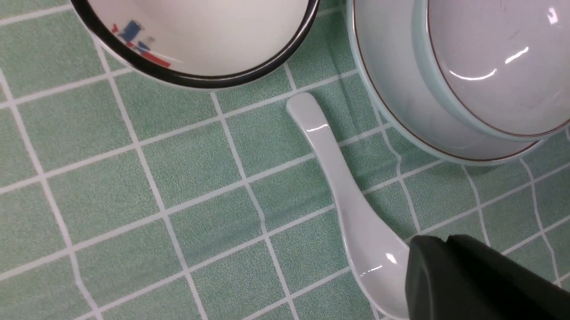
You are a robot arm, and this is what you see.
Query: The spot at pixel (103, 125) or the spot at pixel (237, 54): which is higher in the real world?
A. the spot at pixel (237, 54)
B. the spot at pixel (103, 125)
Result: A. the spot at pixel (237, 54)
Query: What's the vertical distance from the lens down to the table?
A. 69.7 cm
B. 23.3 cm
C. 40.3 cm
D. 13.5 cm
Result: B. 23.3 cm
